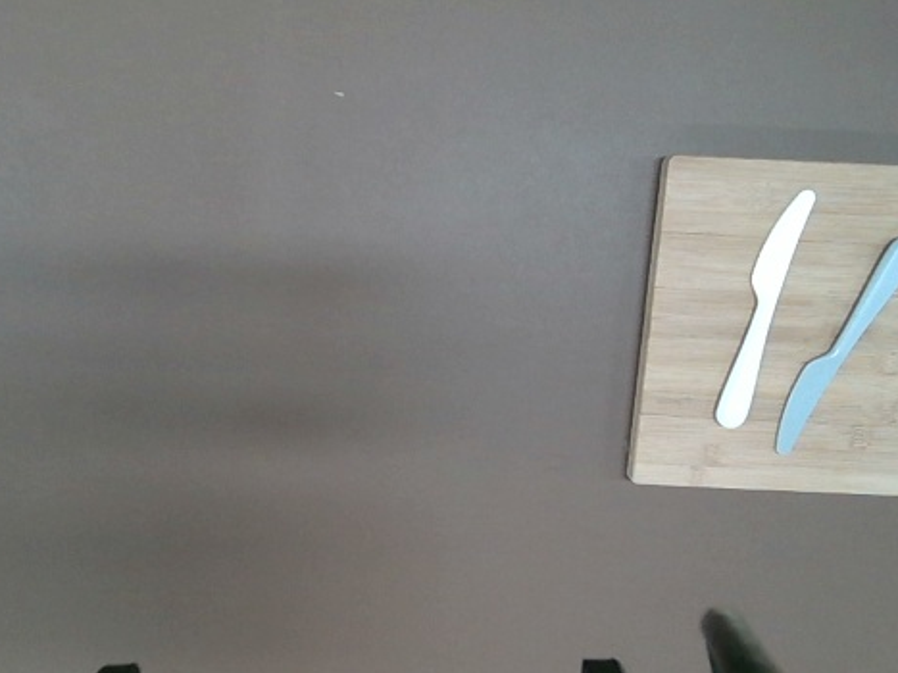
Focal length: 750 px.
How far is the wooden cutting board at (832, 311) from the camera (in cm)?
54.6
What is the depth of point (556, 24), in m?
0.501
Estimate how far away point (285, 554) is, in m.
0.590
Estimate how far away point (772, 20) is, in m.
0.499
